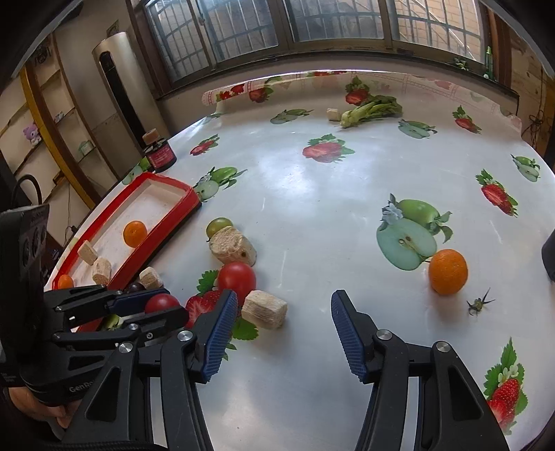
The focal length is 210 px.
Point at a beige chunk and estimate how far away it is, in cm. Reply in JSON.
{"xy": [230, 246], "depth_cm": 17.4}
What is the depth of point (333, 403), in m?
0.11
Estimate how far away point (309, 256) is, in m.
0.18
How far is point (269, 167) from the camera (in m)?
0.29
